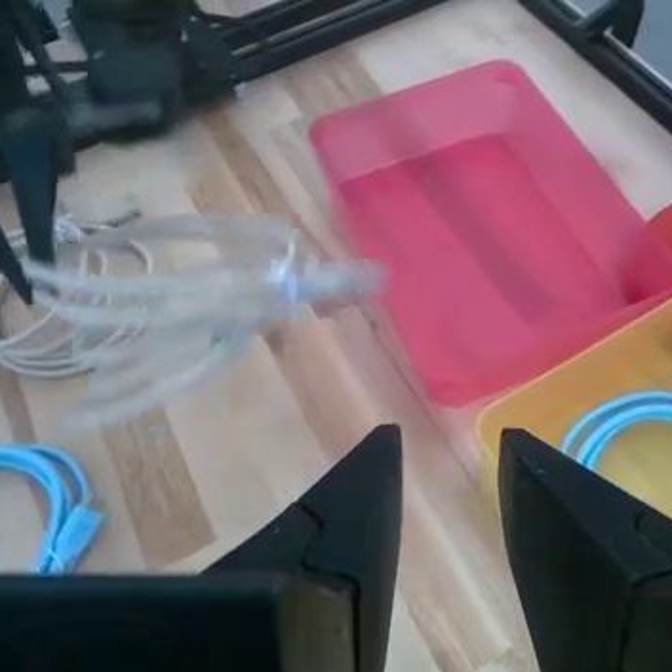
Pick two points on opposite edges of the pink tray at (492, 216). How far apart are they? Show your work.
Actual span ≈ 18.1 cm
Opposite edges: (388, 266), (596, 163)
Apparent span = sqrt((596 - 388)^2 + (266 - 163)^2) = 232 px
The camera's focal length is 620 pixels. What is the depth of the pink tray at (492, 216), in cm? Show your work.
Distance = focal length * actual span / apparent span = 620 * 18.1 / 232 = 48.4 cm
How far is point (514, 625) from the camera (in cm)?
36.9
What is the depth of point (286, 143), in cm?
57.5
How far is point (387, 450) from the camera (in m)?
0.092
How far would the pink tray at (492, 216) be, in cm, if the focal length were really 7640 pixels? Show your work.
Distance = focal length * actual span / apparent span = 7640 * 18.1 / 232 = 596.1 cm
